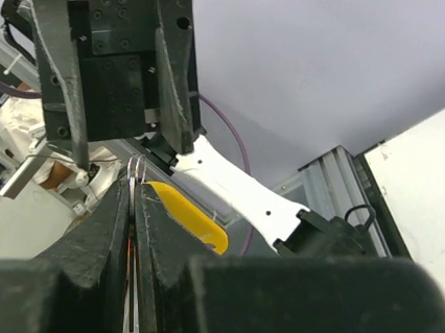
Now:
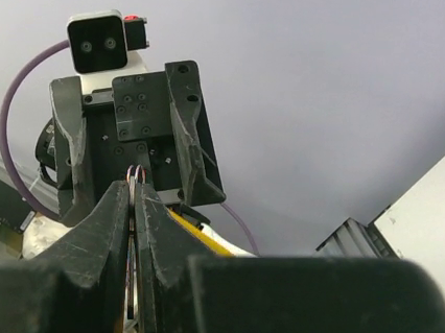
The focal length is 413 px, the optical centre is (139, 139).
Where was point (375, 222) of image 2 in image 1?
[365, 154]
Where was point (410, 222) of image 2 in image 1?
[402, 162]
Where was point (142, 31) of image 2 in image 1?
moved
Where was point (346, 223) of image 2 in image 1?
[334, 150]
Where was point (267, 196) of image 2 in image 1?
[264, 111]
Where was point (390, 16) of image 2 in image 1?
out of view
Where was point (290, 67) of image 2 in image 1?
out of view
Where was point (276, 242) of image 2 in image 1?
[260, 157]
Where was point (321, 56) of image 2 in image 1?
out of view
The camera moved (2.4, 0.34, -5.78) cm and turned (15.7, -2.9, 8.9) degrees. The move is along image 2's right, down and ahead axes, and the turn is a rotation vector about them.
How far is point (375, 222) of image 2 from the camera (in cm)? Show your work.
Same point in image 1: (365, 154)
Lens distortion: small
With the camera's turn undone = (365, 154) rotated by (-15.7, 2.9, -8.9) degrees = (411, 233)
Parallax in x = 411 - 375 = 36 px
Pixels from centre = 411 - 139 = 272 px
Depth = (focal length * move right - pixels from centre * move ahead) / parallax = (413 * 2.4 - 272 * (-5.78)) / 36 = (991.2 - (-1572.16)) / 36 = 2563.36 / 36 = 71.2 cm
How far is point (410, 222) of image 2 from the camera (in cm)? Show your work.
Same point in image 1: (402, 162)
Lens distortion: small
With the camera's turn undone = (402, 162) rotated by (-15.7, 2.9, -8.9) degrees = (454, 235)
Parallax in x = 454 - 410 = 44 px
Pixels from centre = 454 - 139 = 315 px
Depth = (focal length * move right - pixels from centre * move ahead) / parallax = (413 * 2.4 - 315 * (-5.78)) / 44 = (991.2 - (-1820.7)) / 44 = 2811.9 / 44 = 63.9 cm
